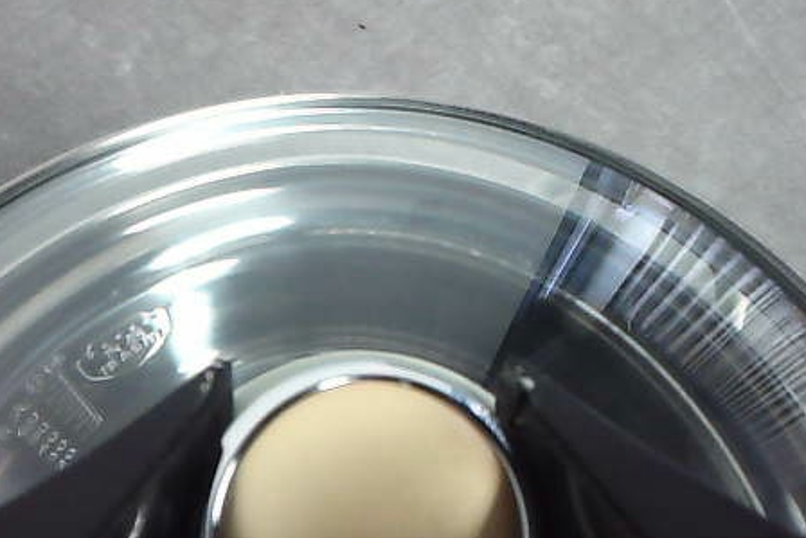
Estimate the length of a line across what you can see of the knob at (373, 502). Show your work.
True span ≈ 3.9 cm
Endpoints: (209, 502), (524, 502)
Span in the image = 524 - 209 = 315 px
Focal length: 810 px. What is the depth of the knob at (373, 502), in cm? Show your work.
Distance from the camera = focal length × true span / span in the image = 810 × 3.9 / 315 = 10.0 cm
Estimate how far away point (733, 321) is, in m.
0.172
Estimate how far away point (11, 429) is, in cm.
16.9
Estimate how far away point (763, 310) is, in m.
0.171
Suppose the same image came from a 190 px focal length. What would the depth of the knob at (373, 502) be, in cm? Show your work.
Distance from the camera = focal length × true span / span in the image = 190 × 3.9 / 315 = 2.4 cm
